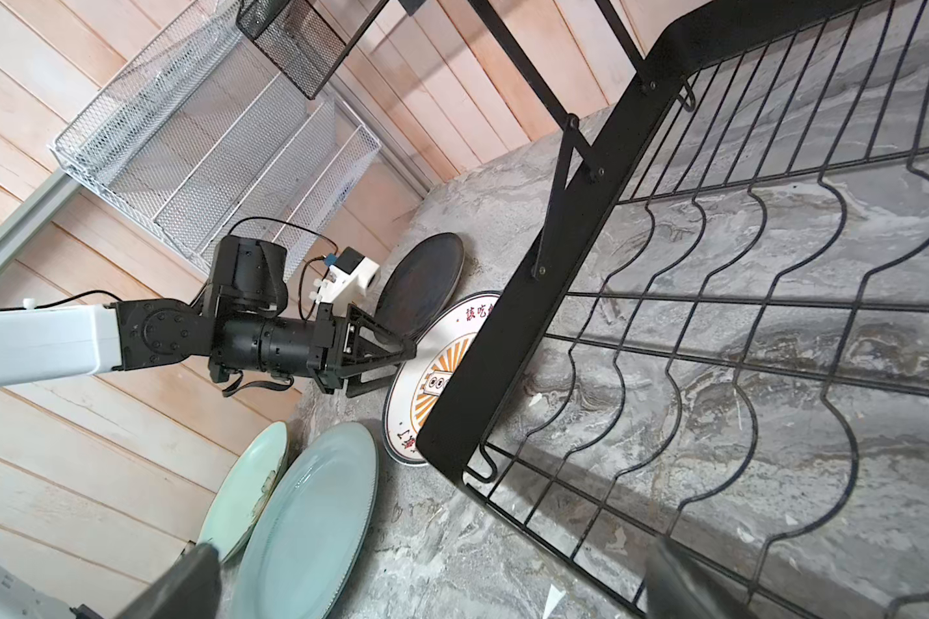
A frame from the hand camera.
Prompt: Compared with the jaws, is the rack @ (788,315) on the left or the right?
Response: right

Prompt: How far forward along the approach axis does the rack @ (788,315) sit relative to the gripper's fingertips? Roughly is fine.
Response: about 150 mm

Prompt: You're trying to reach the grey-blue plate @ (307,537). Move left or right?
Response: left

